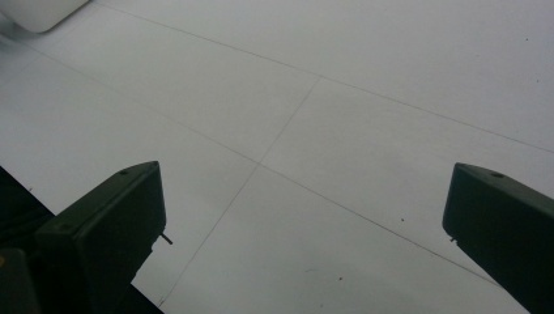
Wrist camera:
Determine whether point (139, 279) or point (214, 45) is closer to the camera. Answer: point (139, 279)
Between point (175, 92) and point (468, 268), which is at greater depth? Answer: point (175, 92)
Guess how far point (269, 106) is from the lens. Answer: 0.230m
